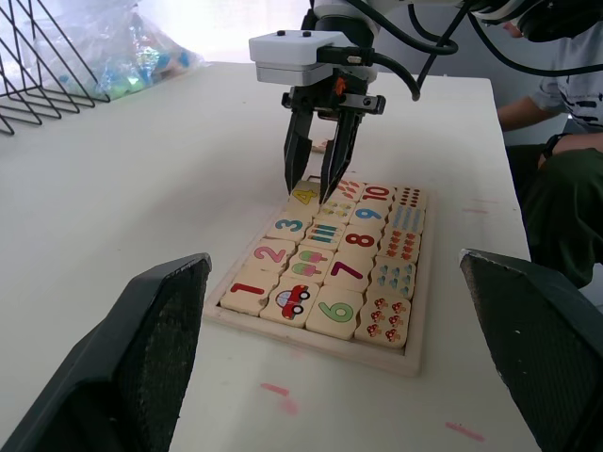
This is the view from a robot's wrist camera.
(1) Which of the point at x=138, y=293 and the point at x=233, y=419 is the camera farther from?
Solution: The point at x=233, y=419
(2) What is the distance between the point at x=268, y=325 and the point at x=471, y=185, measured point to point? No need to be exact. Spell it out.
Solution: Two hundred forty-nine millimetres
(3) camera distance: the point at x=367, y=419 less than the point at x=268, y=325?
Solution: Yes
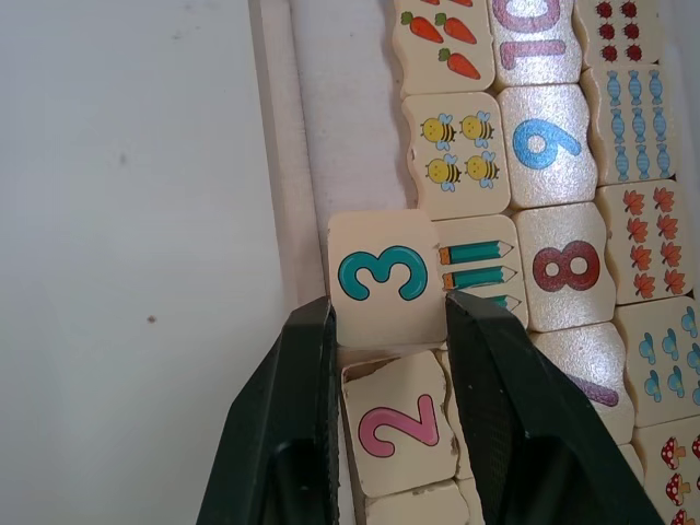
(4) Which of the point at x=294, y=373 and the point at x=35, y=436 is the camera farther from?
Solution: The point at x=35, y=436
(5) What is the distance between the point at x=93, y=260 and the point at x=23, y=21, measured point to point? No need to be exact. Spell it out.
Solution: Sixty-five millimetres
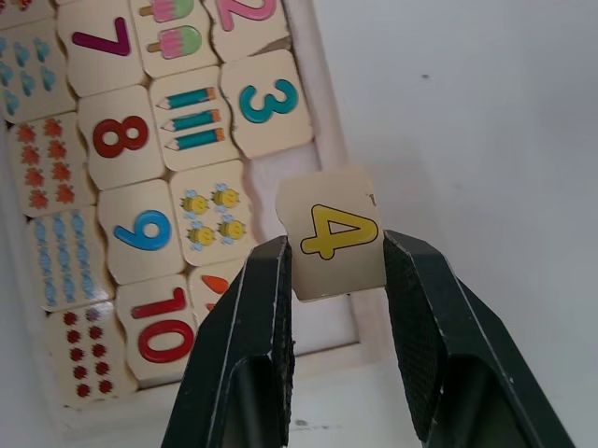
(6) Which of the point at x=281, y=308 and the point at x=249, y=71 is the camera farther from?
Solution: The point at x=249, y=71
(7) What is the distance between the point at x=281, y=308 and the point at x=310, y=160, measured point to point? No need to be exact. Spell it out.
Solution: Seventy-four millimetres
